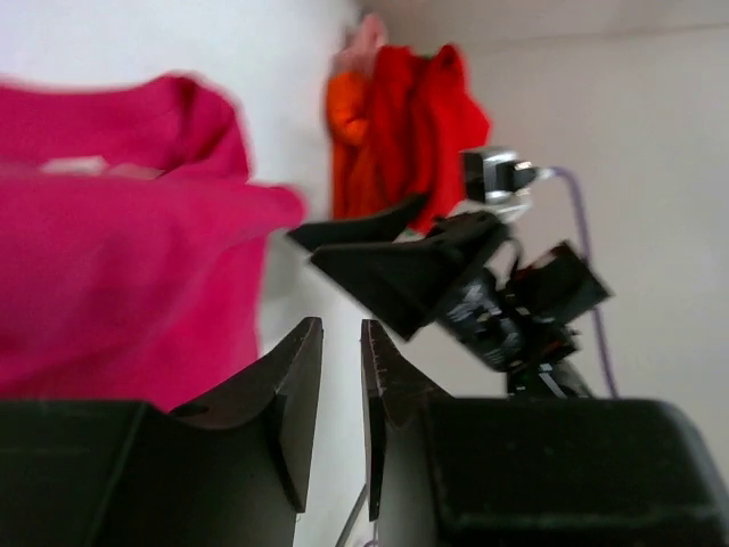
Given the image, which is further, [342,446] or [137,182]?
[342,446]

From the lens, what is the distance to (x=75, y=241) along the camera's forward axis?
163 mm

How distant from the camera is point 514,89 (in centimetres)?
66.7

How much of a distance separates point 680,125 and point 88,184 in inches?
29.09

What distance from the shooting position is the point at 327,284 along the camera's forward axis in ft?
1.639

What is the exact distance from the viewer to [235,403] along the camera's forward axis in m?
0.078

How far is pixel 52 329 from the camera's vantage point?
6.61 inches

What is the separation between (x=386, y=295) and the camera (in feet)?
0.971

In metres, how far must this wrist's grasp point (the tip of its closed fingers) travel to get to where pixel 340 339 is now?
0.415

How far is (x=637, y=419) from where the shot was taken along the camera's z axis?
0.033 metres

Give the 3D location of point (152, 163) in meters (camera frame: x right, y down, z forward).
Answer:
(-0.103, -0.058, 0.226)

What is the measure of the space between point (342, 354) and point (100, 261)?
1.363 feet

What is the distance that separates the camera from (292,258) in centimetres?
40.4

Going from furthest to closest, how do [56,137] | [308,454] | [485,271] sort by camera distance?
[485,271], [56,137], [308,454]

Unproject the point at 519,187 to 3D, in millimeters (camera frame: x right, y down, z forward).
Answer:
(131, -72, 355)

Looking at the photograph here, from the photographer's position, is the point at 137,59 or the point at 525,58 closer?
the point at 137,59

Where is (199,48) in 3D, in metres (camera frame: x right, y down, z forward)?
(-0.092, -0.135, 0.260)

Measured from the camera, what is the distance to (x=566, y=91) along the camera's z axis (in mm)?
651

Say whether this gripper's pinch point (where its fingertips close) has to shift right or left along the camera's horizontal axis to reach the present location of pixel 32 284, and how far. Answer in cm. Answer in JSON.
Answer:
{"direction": "left", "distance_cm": 10.7}

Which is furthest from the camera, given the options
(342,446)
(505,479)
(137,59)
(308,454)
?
(342,446)

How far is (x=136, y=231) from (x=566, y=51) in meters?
0.682

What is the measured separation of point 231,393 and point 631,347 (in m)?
0.736

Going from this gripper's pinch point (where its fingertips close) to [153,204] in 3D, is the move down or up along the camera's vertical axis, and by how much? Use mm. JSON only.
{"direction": "up", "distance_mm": 49}

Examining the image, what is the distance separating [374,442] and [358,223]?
1.137ft

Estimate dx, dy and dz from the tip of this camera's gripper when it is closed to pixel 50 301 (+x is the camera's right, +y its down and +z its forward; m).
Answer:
(-0.106, -0.008, 0.012)

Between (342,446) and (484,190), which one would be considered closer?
(484,190)

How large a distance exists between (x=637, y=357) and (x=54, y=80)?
761 mm
